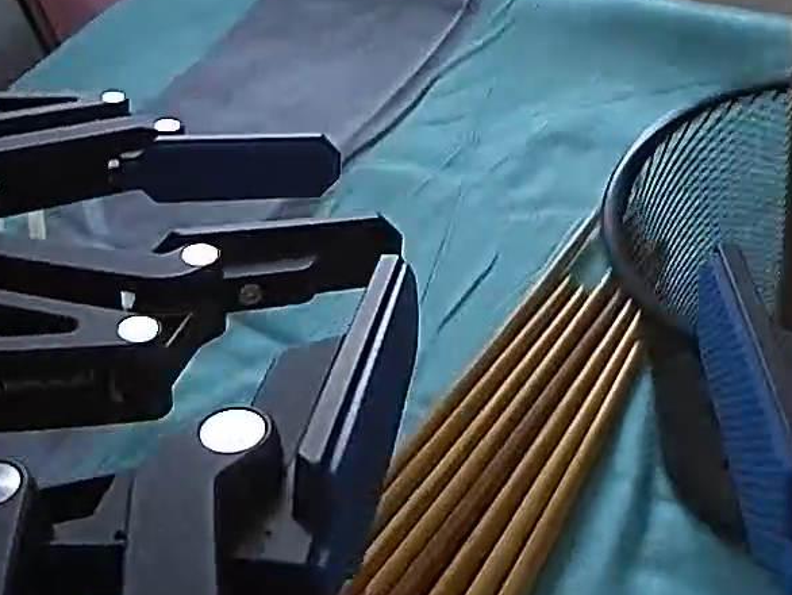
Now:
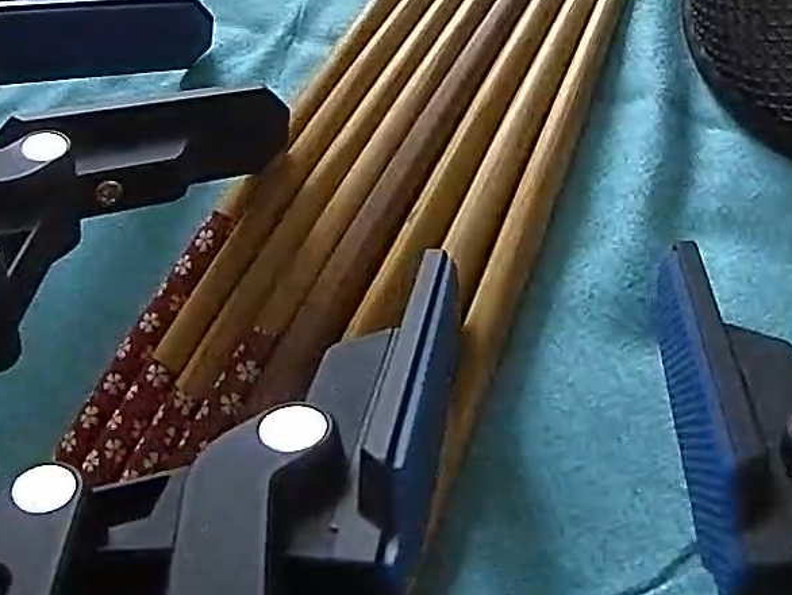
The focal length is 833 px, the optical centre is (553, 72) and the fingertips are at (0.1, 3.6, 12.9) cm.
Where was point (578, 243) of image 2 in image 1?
[569, 566]
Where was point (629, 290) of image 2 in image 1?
out of view
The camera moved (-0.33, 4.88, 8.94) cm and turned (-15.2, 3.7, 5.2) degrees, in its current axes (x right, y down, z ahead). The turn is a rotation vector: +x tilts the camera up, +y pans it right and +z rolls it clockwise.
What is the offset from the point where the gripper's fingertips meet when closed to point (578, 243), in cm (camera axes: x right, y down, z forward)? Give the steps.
In image 1: (569, 566)
Lens distortion: too large to triangulate
Depth ≈ 13.5 cm
Right of the camera = (x - centre x) × depth / focal length = (578 - 553) × 13.5 / 833 = 0.4 cm
Down from the camera = (y - centre y) × depth / focal length = (243 - 72) × 13.5 / 833 = 2.8 cm
Offset = (right, down, depth) - fingertips = (0.4, 2.8, 13.5) - (0.1, 3.6, 12.9) = (0.3, -0.8, 0.6) cm
Between the fingers? maybe
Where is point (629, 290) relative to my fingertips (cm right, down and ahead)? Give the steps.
In image 1: out of view, so can't triangulate
Depth ≈ 12.8 cm
Right of the camera = (x - centre x) × depth / focal length = (629 - 553) × 12.8 / 833 = 1.2 cm
Down from the camera = (y - centre y) × depth / focal length = (290 - 72) × 12.8 / 833 = 3.3 cm
Offset = (right, down, depth) - fingertips = (1.2, 3.3, 12.8) - (0.1, 3.6, 12.9) = (1.1, -0.3, -0.1) cm
Between the fingers? yes
